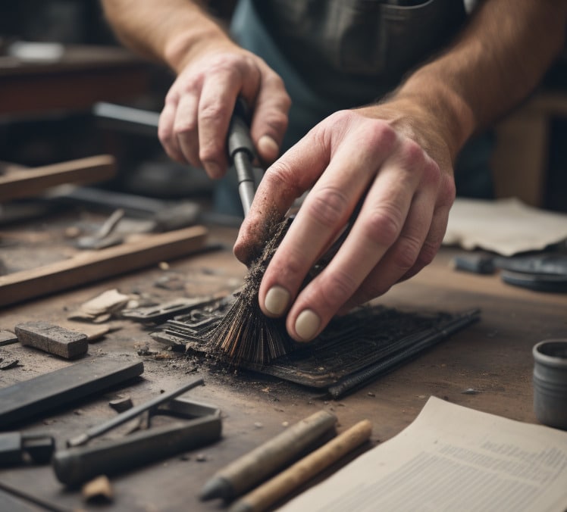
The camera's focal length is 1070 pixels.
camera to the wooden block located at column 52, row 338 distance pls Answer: Somewhere near 29.6 in.
